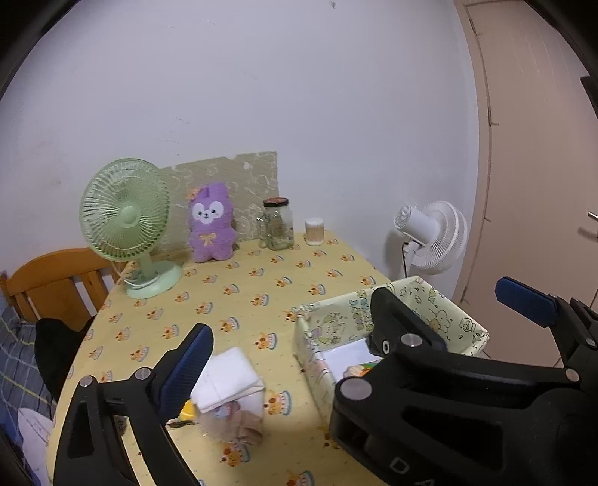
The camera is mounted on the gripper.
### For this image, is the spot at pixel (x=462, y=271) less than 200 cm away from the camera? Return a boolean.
True

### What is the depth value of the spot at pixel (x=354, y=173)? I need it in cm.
Somewhere near 75.6 cm.

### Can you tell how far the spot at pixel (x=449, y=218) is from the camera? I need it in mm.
It's about 686 mm away.

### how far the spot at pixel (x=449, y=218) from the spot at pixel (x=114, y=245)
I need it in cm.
Around 96.9 cm, point to point.

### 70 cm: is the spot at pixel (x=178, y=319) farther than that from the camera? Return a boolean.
False

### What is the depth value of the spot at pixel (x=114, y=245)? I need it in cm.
The camera is 35.0 cm from the spot at pixel (x=114, y=245).

